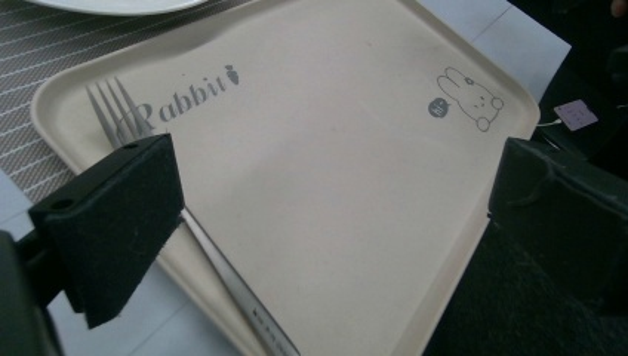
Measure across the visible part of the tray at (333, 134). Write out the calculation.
Physical span ≈ 27.7 cm
Edge pixels: (196, 21), (451, 293)
Span in pixels = √((451 - 196)² + (293 - 21)²) = 373 px
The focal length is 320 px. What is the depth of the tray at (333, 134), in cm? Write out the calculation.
Distance from the camera = focal length × physical span / span in pixels = 320 × 27.7 / 373 = 23.8 cm
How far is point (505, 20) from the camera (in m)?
0.455
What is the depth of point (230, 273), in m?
0.179
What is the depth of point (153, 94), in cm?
21.9
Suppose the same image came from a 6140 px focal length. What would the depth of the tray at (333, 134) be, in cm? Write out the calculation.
Distance from the camera = focal length × physical span / span in pixels = 6140 × 27.7 / 373 = 456.0 cm
